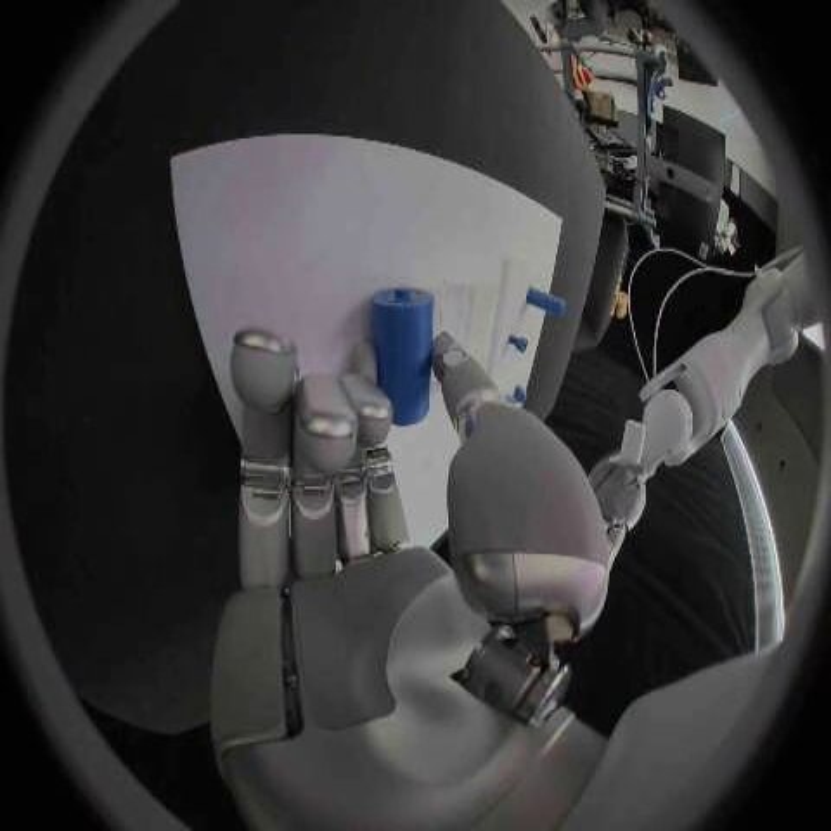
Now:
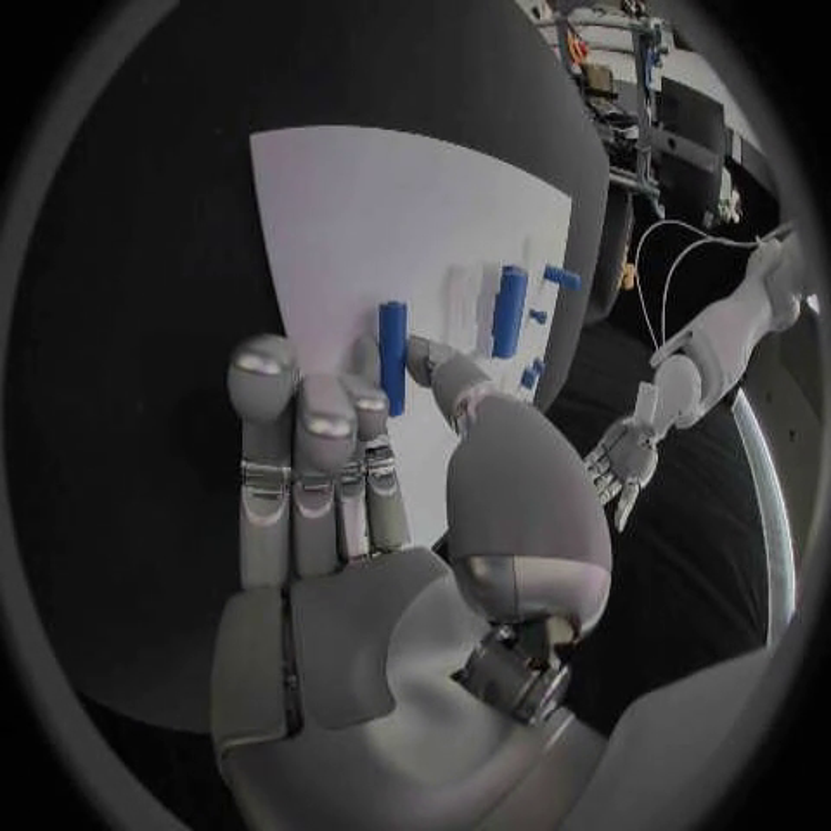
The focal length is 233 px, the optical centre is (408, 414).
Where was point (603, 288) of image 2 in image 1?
[594, 315]
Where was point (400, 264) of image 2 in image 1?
[345, 282]
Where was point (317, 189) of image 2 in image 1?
[246, 202]
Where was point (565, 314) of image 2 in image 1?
[551, 339]
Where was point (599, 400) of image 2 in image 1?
[587, 427]
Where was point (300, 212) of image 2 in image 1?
[227, 228]
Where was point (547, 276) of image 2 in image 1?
[531, 300]
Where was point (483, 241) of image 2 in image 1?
[452, 259]
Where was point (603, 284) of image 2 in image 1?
[594, 311]
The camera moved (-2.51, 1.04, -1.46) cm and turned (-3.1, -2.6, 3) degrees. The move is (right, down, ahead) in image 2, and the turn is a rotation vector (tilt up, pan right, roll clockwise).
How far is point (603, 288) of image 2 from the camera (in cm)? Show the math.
Match in image 1: (594, 315)
Lens distortion: too large to triangulate
Depth ≈ 102.4 cm
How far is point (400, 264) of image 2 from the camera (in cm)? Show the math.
Match in image 1: (345, 282)
Lens distortion: too large to triangulate
Depth ≈ 11.9 cm
